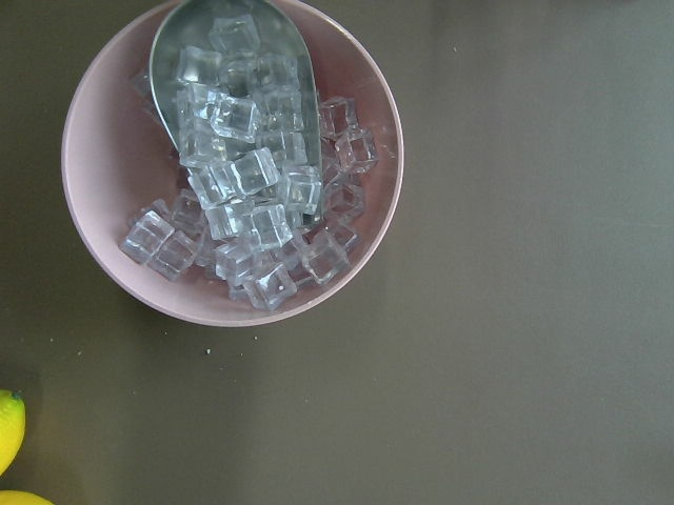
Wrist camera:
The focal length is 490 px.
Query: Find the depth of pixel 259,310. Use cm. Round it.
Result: 30 cm
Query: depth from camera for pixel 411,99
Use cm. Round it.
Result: 38 cm
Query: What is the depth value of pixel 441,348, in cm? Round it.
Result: 37 cm
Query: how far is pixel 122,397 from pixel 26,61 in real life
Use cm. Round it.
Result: 27 cm
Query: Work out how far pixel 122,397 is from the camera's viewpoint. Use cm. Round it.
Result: 37 cm
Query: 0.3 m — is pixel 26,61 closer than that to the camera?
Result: Nope
